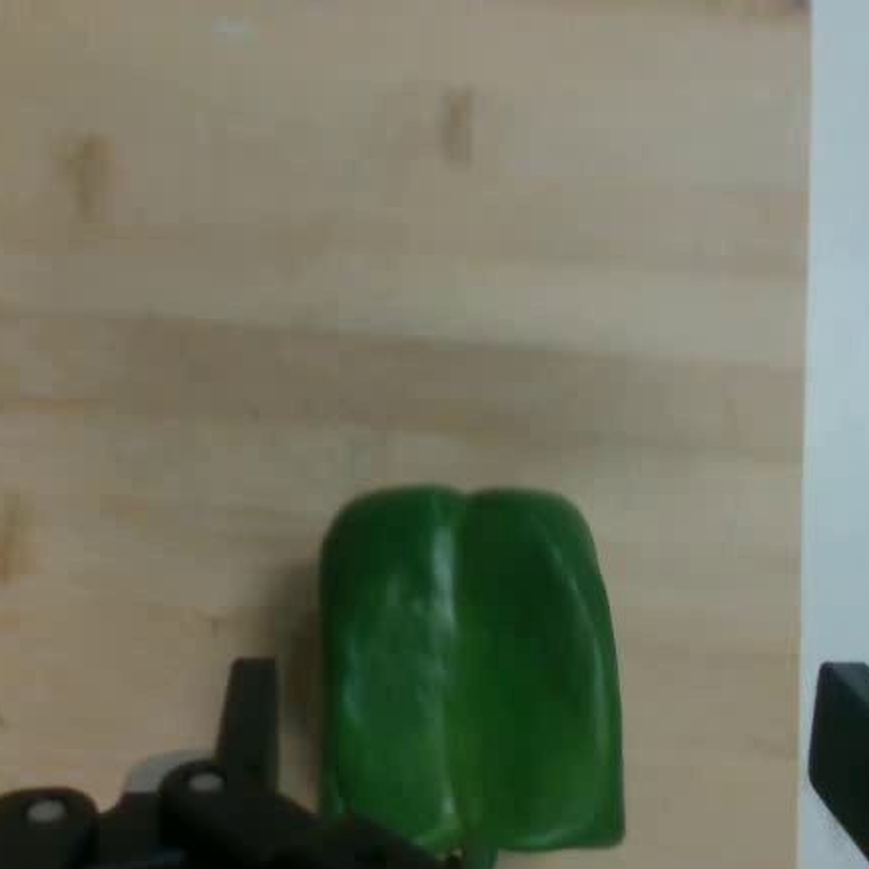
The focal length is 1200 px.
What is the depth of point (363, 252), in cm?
30.1
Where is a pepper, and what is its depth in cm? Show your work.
Location: (469, 662)
Endpoints: (326, 684), (617, 682)
Size in the image = sqrt((617 - 326)**2 + (684 - 682)**2) = 291 px
True size ~ 5.9 cm
Distance from the camera = focal length * true size / size in the image = 1200 * 5.9 / 291 = 24.3 cm
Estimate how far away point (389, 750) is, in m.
0.241
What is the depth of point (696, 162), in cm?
30.1
